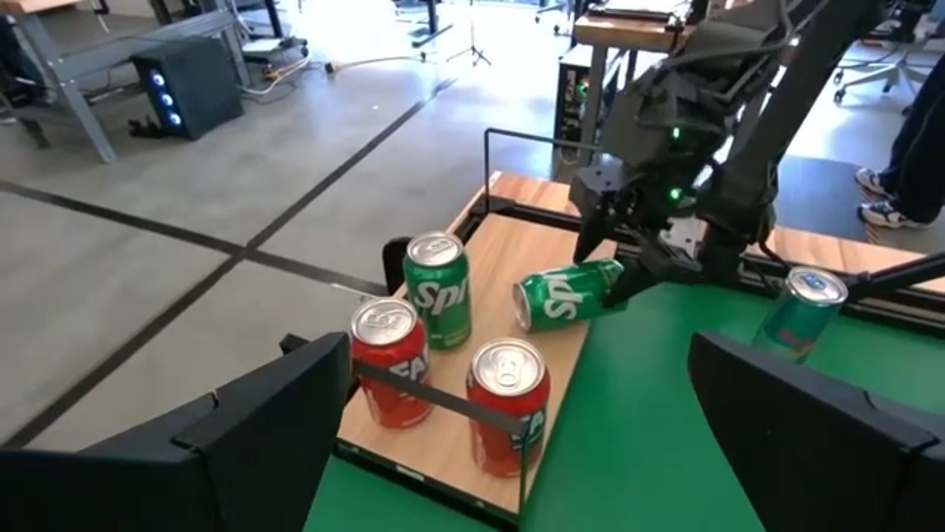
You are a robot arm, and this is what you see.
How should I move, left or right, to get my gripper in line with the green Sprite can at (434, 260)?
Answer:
Left
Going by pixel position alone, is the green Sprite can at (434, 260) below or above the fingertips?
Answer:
Above
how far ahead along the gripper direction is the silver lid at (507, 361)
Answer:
~8.9 inches
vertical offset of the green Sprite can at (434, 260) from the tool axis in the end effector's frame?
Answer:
Down by 3.7 inches
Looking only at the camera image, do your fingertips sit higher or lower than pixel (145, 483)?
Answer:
Higher
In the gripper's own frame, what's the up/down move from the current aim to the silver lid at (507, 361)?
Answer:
Down by 5.3 inches
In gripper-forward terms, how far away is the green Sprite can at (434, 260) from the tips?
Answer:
~13.4 inches
